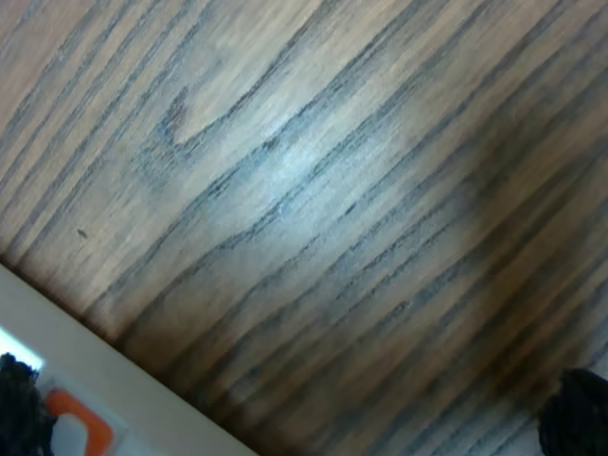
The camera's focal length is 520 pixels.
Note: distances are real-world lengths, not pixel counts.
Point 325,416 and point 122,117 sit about 3.1 inches from each other.
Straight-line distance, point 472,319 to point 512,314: 0.3 inches.
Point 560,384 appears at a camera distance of 3.8 inches.
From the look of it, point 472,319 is 4.1 inches from the camera.
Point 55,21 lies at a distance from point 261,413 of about 3.9 inches.
